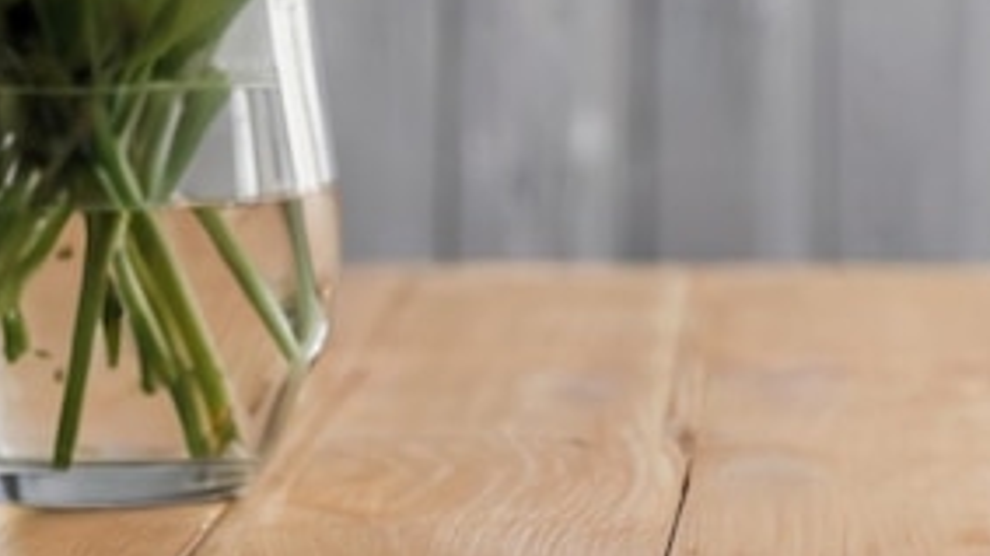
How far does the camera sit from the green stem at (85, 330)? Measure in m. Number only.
1.20
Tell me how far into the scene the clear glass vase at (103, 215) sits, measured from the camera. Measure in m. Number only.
1.21
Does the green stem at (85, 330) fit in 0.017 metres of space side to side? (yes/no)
Yes.
